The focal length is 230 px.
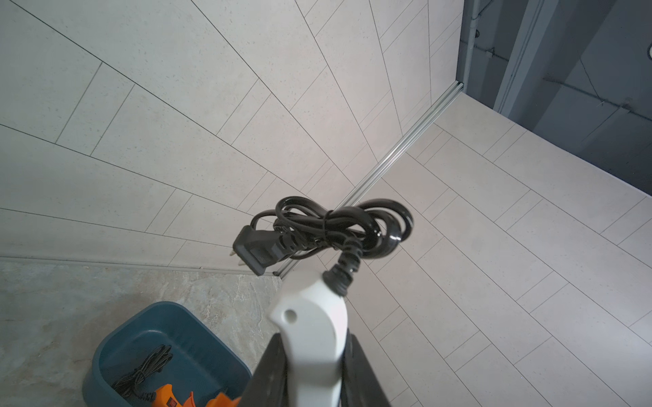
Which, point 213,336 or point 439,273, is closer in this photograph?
point 213,336

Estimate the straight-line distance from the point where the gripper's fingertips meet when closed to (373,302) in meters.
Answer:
0.734

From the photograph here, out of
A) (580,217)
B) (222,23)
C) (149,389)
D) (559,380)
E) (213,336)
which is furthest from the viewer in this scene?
(580,217)

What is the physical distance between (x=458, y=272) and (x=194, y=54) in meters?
0.797

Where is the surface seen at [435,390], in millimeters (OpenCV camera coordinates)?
(337, 468, 642)

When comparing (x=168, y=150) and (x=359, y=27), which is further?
(x=359, y=27)

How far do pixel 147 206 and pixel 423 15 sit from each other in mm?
733

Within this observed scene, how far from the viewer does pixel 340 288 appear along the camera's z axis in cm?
7.8

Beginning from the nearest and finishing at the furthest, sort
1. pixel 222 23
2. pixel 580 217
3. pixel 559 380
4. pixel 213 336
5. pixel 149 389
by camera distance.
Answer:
1. pixel 222 23
2. pixel 149 389
3. pixel 213 336
4. pixel 559 380
5. pixel 580 217

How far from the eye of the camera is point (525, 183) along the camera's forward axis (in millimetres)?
658

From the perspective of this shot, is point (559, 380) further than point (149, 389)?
Yes

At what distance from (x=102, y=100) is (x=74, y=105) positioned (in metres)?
0.030

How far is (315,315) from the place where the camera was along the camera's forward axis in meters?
0.072

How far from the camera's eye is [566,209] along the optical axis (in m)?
0.606

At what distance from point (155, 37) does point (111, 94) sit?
9.4cm

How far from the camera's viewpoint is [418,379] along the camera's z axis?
0.666 m

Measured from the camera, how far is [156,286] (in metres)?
0.492

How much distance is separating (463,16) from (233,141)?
746mm

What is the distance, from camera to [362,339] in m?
0.757

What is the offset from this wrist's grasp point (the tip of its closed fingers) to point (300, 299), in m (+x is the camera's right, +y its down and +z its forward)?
(-0.005, -0.025, -0.023)

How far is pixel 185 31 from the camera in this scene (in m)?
0.316

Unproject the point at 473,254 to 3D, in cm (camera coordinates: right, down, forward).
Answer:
(46.5, 11.5, 67.5)

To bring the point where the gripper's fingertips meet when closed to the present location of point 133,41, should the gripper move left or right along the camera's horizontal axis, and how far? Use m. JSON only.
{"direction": "left", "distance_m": 0.237}

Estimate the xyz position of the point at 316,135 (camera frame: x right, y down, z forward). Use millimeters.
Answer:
(-1, -184, 581)

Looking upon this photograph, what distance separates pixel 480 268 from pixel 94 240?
3.038 ft

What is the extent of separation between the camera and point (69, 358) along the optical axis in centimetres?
31.9

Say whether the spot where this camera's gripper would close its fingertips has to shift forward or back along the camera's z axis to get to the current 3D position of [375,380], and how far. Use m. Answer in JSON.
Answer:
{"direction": "back", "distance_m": 0.029}
